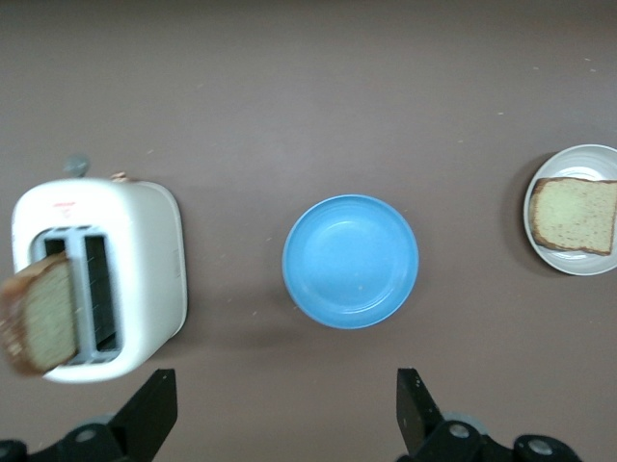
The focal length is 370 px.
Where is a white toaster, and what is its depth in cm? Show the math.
Position in the image: (117, 228)
Endpoints: (91, 178), (110, 379)
Size in pixels = √((110 - 91)² + (379 - 178)²) = 202 px
Real size ≈ 21.6 cm
Depth = focal length × real size / size in pixels = 370 × 21.6 / 202 = 39.6 cm
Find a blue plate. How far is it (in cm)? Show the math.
Position in the image: (350, 254)
Endpoints: (282, 261), (417, 261)
Size in pixels = 417 - 282 = 135 px
Real size ≈ 19.9 cm
Depth = focal length × real size / size in pixels = 370 × 19.9 / 135 = 54.5 cm
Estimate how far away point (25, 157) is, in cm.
53.3
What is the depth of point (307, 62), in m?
0.545
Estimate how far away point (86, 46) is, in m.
0.527
